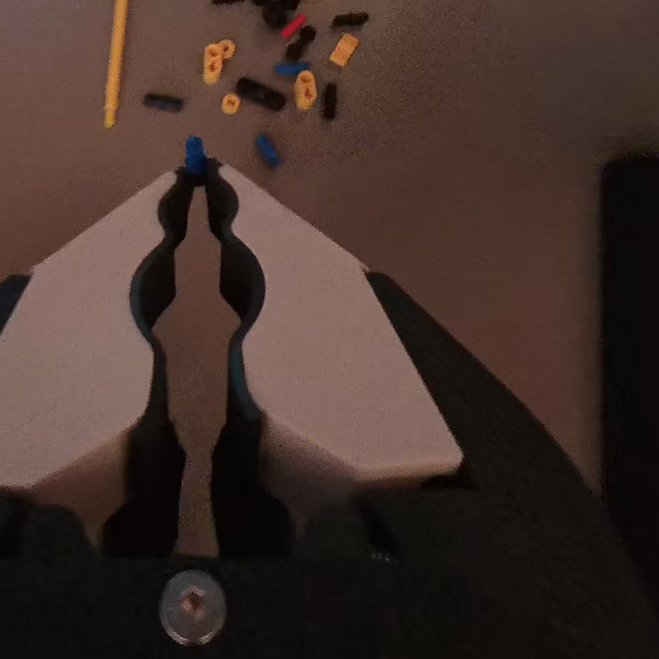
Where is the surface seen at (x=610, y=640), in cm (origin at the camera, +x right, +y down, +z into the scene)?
(2.4, 2.7, 6.5)

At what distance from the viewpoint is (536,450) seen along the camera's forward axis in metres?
0.079

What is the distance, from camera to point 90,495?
6.7cm

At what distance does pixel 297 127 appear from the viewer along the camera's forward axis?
0.237 metres

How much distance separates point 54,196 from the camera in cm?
19.6

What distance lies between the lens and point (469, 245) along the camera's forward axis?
0.256 meters

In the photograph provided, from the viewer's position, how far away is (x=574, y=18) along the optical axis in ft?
0.979

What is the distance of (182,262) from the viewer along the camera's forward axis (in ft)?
0.695

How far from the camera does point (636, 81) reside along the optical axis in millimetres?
303

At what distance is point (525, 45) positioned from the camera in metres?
0.285

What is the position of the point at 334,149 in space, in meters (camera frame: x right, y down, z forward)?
(0.001, -0.082, 0.242)

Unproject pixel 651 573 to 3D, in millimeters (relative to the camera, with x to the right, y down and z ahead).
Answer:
(105, 78, 243)
